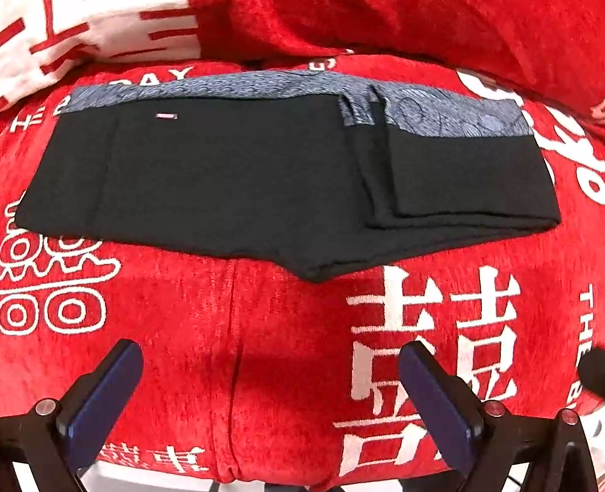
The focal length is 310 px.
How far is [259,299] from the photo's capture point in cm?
26.7

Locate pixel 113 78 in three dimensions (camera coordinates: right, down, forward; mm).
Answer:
(-238, -223, 299)

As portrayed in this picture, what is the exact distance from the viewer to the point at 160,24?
0.24m

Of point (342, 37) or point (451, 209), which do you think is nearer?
point (451, 209)

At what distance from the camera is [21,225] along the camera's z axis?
0.21 m

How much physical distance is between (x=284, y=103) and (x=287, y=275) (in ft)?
0.57

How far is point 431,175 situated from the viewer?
9.80 inches

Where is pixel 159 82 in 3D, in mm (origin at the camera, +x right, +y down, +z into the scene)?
(-170, -204, 308)

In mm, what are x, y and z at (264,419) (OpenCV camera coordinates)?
(-31, 162, 251)

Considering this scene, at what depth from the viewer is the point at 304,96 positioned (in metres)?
0.29

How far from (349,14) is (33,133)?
42.9 cm

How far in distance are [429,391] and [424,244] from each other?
19.4 centimetres

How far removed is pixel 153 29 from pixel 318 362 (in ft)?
1.26

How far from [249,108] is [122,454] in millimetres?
405

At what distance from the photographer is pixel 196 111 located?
0.28 m

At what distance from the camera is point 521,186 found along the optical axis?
0.25m

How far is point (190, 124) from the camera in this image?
0.902 feet

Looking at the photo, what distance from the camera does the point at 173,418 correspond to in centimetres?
24.2

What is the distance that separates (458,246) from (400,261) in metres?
0.07
